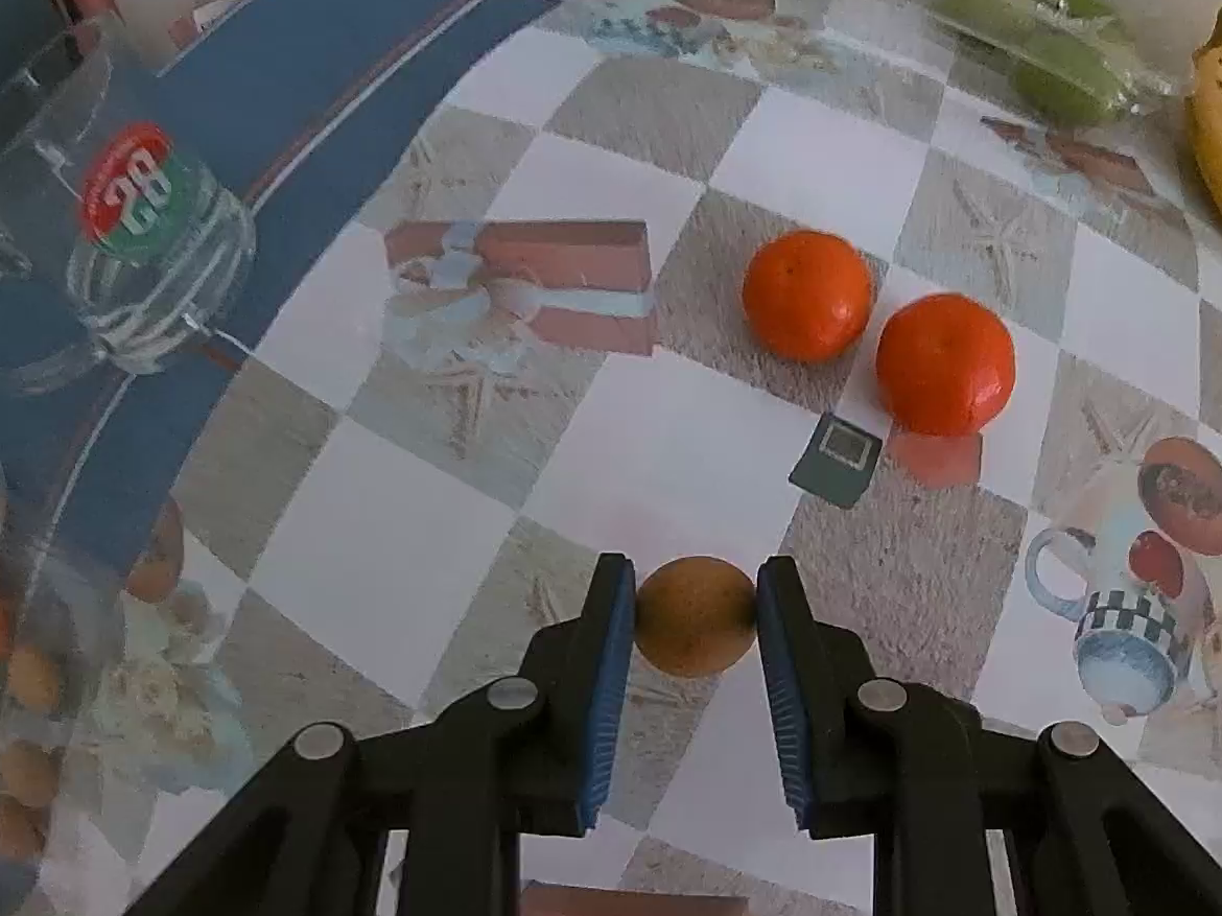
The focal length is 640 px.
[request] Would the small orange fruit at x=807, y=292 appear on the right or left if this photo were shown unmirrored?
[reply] Right.
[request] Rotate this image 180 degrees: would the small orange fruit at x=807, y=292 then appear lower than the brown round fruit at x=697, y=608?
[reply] Yes.
